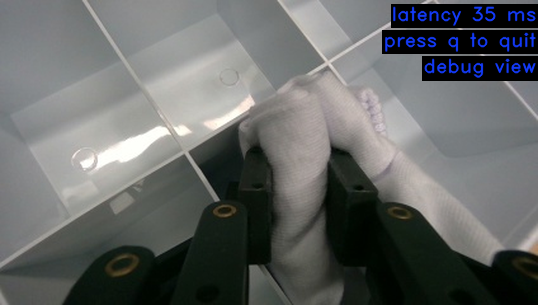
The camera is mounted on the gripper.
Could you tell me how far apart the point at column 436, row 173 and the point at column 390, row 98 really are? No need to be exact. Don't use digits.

nine centimetres

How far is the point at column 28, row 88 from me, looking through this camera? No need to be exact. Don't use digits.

twenty-one centimetres

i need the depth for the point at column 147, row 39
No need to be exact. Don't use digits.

twenty-five centimetres

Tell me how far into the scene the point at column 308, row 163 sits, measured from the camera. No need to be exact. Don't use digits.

nine centimetres

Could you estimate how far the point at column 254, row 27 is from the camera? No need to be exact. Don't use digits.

twenty-four centimetres

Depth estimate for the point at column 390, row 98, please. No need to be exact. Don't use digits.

twenty-nine centimetres

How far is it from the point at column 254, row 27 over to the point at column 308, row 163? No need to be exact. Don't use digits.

nineteen centimetres

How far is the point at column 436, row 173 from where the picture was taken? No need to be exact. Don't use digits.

twenty-seven centimetres

